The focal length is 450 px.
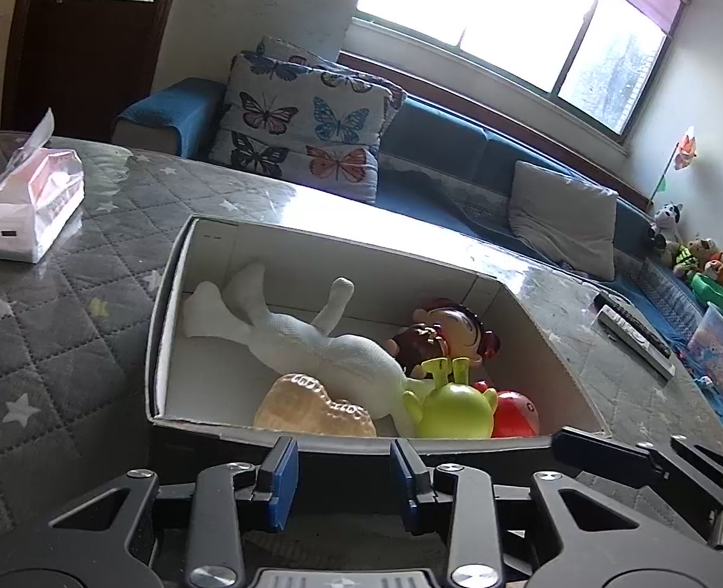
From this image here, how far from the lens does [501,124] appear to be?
225.2cm

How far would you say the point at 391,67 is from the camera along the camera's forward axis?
220.6 cm

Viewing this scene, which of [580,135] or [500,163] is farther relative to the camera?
[580,135]

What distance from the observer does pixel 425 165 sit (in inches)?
75.15

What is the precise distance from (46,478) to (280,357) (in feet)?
0.51

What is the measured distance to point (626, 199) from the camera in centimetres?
241.2

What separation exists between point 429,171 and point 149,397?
188.9 cm

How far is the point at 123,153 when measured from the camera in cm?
52.3

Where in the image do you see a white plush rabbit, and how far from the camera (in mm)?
[317,337], 279 mm

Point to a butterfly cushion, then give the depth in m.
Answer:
[308,147], 1.538 m

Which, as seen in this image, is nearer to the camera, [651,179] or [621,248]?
[621,248]

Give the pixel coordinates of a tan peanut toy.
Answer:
(312, 408)

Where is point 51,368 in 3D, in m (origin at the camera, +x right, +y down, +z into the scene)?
(-0.195, 0.042, 0.232)

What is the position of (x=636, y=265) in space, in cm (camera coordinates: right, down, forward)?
(149.6, -18.8, 212.5)

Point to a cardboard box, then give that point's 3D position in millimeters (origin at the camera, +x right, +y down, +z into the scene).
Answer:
(173,301), at (-104, 3, 234)

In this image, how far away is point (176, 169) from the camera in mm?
527

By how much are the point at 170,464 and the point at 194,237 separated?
18.2cm

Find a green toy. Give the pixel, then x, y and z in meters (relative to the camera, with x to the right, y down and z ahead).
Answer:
(454,409), at (0.055, 0.068, 0.256)

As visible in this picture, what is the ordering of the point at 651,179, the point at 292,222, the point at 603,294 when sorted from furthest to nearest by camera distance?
the point at 651,179 → the point at 603,294 → the point at 292,222

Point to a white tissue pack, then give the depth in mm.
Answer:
(20, 211), 270 mm

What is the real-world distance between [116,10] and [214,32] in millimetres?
618

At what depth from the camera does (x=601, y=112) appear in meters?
2.64

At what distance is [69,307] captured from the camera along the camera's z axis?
27.8 centimetres
